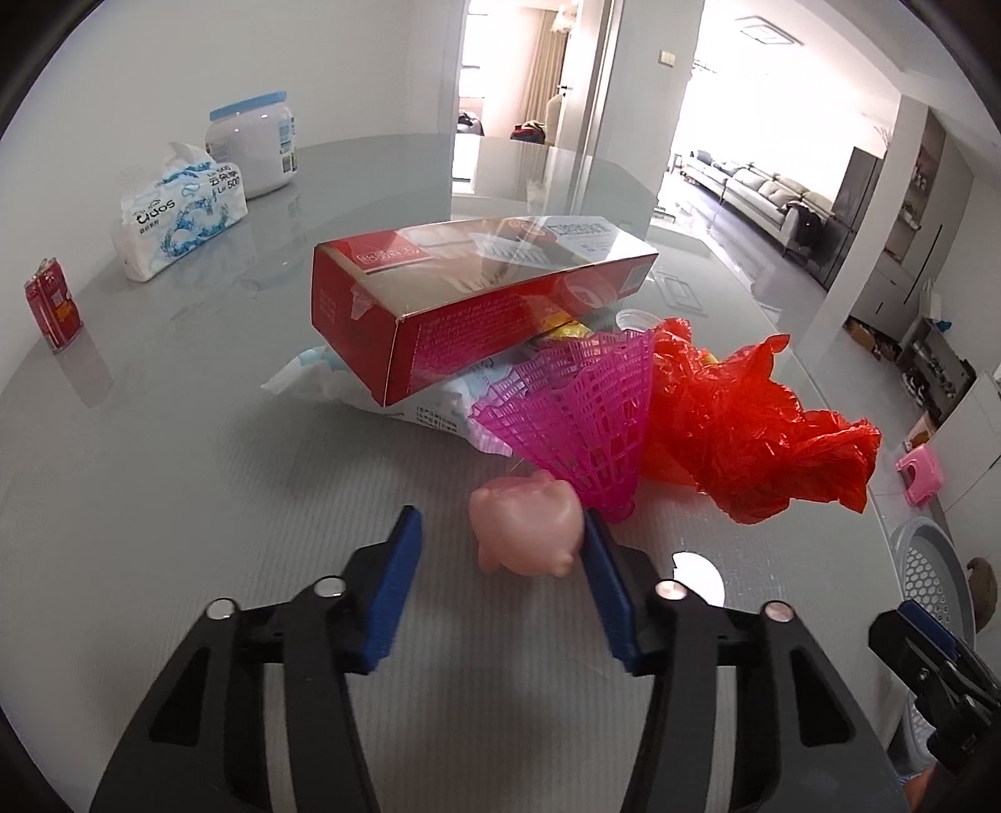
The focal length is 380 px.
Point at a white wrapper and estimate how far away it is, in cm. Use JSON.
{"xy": [431, 404], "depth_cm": 14.1}
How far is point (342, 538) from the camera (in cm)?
13.5
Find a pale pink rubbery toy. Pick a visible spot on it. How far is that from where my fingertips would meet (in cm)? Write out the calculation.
Where the fingertips would meet: pixel (500, 518), depth ≈ 13.1 cm
Pale pink rubbery toy: pixel (528, 523), depth ≈ 10.6 cm
Ahead = object depth − fingertip depth = 10.6 − 13.1 = -2.5 cm
Right of the fingertips ≈ 0.8 cm
Down from the fingertips ≈ -0.5 cm
Straight-line distance = √(ahead² + right² + down²) = √((-2.5)² + 0.8² + (-0.5)²) = 2.7 cm
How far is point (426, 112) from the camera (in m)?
1.519
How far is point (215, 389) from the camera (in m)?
0.174
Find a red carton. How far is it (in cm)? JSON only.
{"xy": [463, 300], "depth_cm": 10.9}
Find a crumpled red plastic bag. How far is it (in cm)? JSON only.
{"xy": [751, 425], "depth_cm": 10.1}
